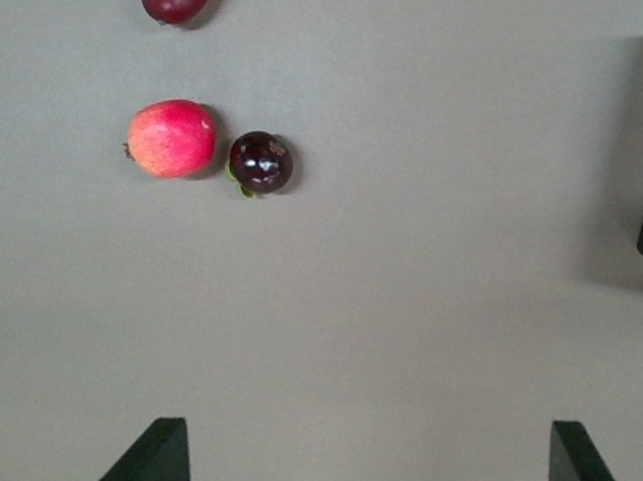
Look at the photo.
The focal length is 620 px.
Measured left/right from the fingertips, the dark red fruit near (260, 165) sits 12.8 cm left.
For the jaws to point directly at the dark red fruit near (260, 165), the camera frame direction is up.
Along the gripper's pointing direction, the dark red fruit near (260, 165) lies ahead of the fingertips by 42.0 cm.
